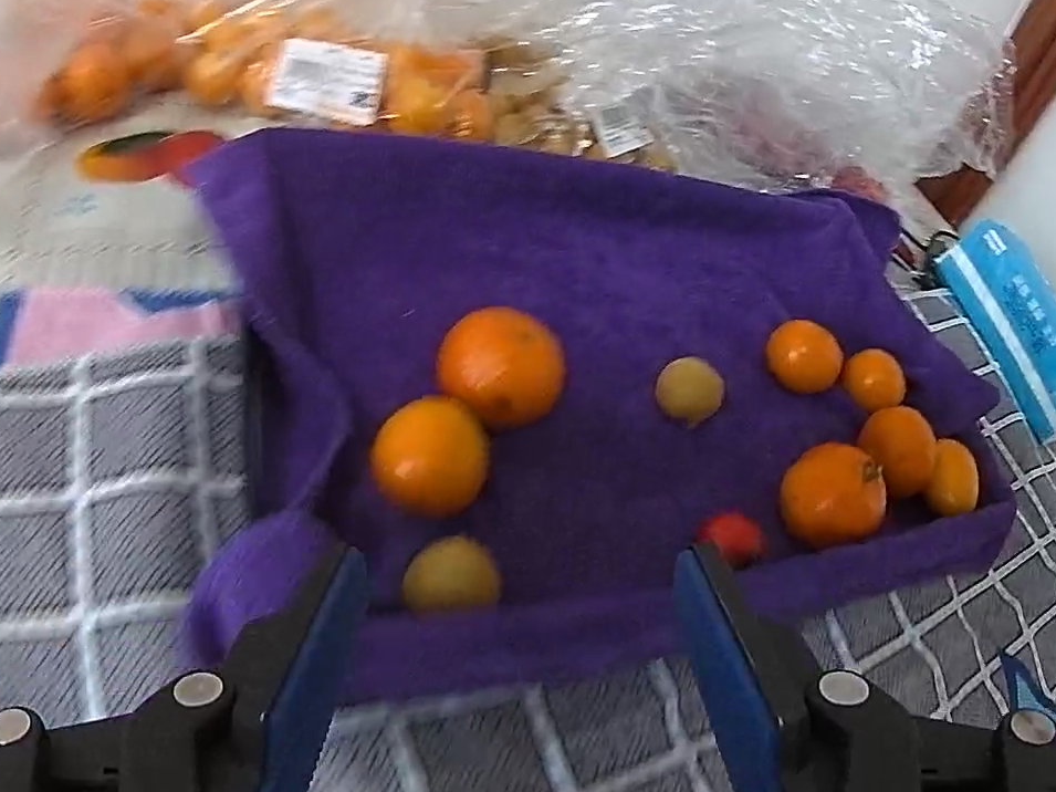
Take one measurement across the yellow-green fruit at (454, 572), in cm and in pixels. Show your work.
True size ≈ 2.5 cm
Edges: (404, 578), (496, 568)
Size in pixels = √((496 - 404)² + (578 - 568)²) = 93 px
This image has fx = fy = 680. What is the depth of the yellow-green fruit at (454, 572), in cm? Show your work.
Depth = focal length · true size / size in pixels = 680 · 2.5 / 93 = 18.3 cm
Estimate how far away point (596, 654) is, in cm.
17.8
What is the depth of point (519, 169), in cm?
29.4
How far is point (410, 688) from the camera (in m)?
0.164
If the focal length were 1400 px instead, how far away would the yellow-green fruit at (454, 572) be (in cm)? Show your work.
Depth = focal length · true size / size in pixels = 1400 · 2.5 / 93 = 37.6 cm
